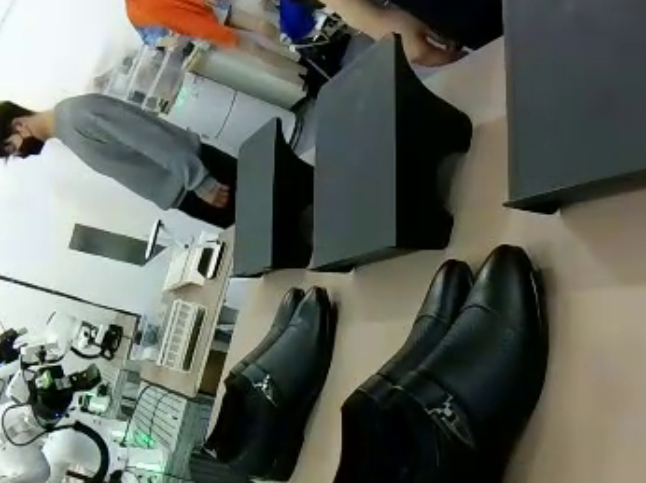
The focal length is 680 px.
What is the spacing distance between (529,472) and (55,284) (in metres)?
4.68

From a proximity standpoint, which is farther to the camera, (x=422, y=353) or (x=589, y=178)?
(x=422, y=353)

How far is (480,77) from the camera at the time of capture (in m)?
0.78

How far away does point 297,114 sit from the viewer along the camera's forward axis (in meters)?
4.51

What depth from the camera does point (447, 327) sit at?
0.59 m

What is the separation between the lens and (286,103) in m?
4.52

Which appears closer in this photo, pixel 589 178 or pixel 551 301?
pixel 589 178

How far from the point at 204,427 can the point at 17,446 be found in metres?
0.94

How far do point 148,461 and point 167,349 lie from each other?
43.3 centimetres

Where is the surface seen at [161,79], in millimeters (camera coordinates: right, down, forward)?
(-1301, -1335, 5288)

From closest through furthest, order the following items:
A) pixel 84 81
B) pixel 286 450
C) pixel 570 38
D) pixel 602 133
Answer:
pixel 602 133
pixel 570 38
pixel 286 450
pixel 84 81

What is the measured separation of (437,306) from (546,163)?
17.7 cm

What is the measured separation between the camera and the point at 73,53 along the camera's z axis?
5372mm

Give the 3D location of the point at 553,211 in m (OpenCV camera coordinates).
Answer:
(0.199, -0.029, 0.564)

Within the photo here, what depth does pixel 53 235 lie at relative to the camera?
4663mm

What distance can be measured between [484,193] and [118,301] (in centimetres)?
443.9

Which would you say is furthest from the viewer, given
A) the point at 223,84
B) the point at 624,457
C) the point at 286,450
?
the point at 223,84

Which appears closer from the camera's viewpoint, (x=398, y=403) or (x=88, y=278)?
(x=398, y=403)

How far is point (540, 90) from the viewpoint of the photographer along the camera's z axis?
0.51 metres

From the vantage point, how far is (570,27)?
1.595 feet

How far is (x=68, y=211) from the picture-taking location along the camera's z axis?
4708mm

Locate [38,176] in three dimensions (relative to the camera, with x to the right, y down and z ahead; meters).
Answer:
(-2.067, -0.521, 4.633)

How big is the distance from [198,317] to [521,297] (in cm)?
186.3
